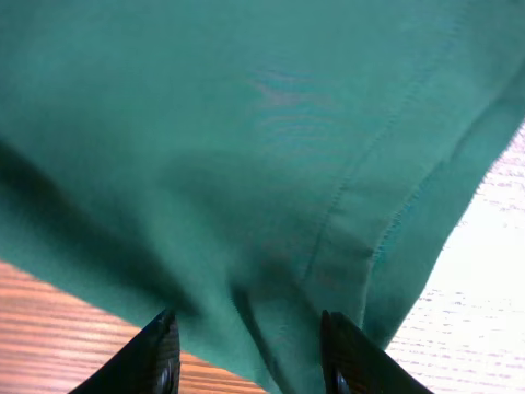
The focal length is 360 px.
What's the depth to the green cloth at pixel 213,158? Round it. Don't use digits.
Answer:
Thirteen centimetres
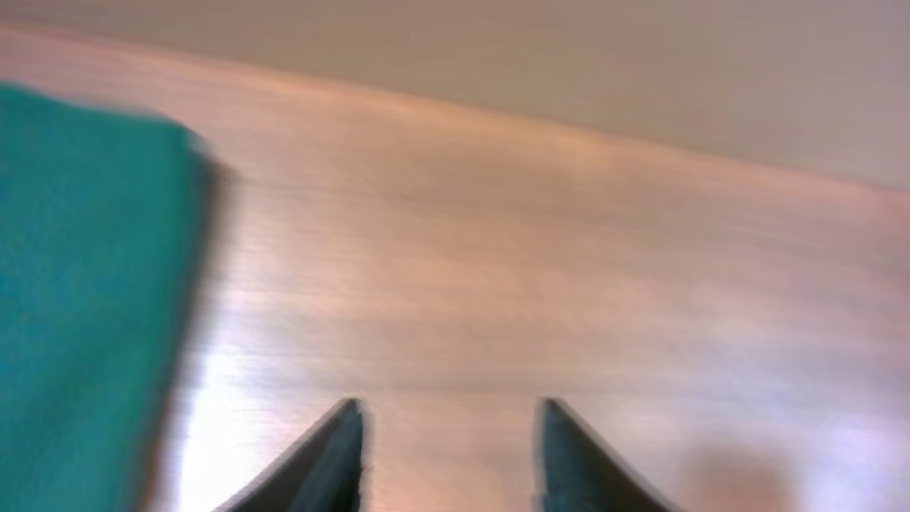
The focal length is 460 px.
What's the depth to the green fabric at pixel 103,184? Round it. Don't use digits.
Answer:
Twenty-six centimetres
